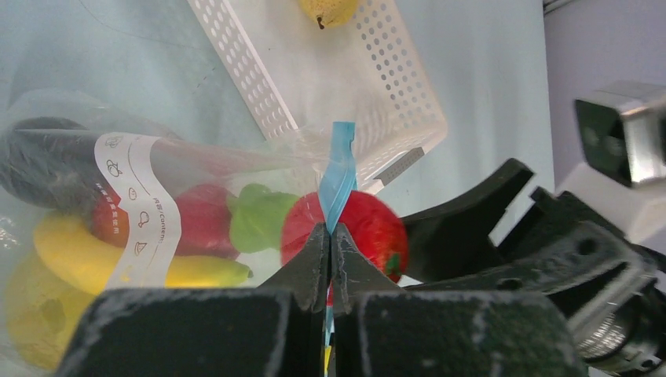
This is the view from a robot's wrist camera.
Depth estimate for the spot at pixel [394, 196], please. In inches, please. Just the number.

19.1

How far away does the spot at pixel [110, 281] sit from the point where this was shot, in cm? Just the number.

26.3

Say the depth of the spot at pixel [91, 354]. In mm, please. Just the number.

30

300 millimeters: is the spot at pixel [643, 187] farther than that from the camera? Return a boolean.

False

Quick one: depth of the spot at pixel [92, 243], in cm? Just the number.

26.8

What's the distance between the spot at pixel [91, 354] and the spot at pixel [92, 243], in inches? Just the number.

11.6

